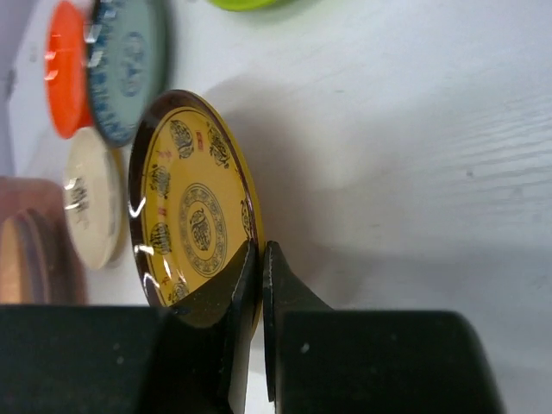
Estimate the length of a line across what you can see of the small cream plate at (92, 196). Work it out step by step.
Real span ≈ 15.0 cm
Edges: (90, 127), (96, 268)
Span in the image = √((96 - 90)² + (268 - 127)²) = 141 px
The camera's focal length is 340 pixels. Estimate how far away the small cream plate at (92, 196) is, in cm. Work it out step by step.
Distance from the camera = focal length · real span / span in the image = 340 · 15.0 / 141 = 36.2 cm
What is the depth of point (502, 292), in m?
0.116
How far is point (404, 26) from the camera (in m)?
0.132
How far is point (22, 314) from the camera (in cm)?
3.4
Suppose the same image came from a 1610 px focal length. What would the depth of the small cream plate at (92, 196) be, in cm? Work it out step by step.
Distance from the camera = focal length · real span / span in the image = 1610 · 15.0 / 141 = 171.3 cm
